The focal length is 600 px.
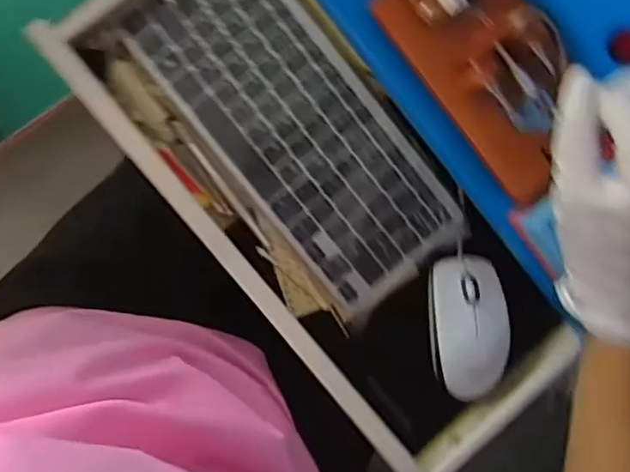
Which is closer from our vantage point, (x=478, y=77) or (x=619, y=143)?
(x=619, y=143)

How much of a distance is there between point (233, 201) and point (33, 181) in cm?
66.8

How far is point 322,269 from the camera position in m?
0.464

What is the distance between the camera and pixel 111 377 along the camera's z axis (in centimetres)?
39.5

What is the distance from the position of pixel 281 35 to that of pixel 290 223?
0.459 ft

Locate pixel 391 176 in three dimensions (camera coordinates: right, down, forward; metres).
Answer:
(0.058, -0.046, 0.455)

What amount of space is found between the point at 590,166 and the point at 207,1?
29.2cm

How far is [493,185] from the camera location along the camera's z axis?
0.417 metres

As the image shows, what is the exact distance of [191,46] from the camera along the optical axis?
438 millimetres

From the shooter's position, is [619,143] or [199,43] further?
[199,43]

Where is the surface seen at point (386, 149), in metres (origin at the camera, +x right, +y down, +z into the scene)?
(0.054, -0.066, 0.453)

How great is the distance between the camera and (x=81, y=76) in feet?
1.311

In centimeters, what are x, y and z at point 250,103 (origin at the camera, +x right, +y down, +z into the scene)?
(-4.8, -9.9, 44.4)

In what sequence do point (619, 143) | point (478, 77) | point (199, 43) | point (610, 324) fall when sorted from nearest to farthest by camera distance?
1. point (619, 143)
2. point (610, 324)
3. point (478, 77)
4. point (199, 43)

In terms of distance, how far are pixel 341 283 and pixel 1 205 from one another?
745 millimetres

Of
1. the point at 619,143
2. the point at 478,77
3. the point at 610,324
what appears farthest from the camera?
the point at 478,77

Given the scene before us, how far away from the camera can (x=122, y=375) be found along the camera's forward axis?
0.398 meters

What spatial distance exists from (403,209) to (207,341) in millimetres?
178

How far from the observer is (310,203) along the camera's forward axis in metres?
0.455

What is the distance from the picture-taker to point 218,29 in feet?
1.439

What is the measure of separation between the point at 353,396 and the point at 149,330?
0.152 metres

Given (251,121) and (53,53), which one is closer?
(53,53)

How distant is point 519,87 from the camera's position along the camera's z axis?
37.9 cm
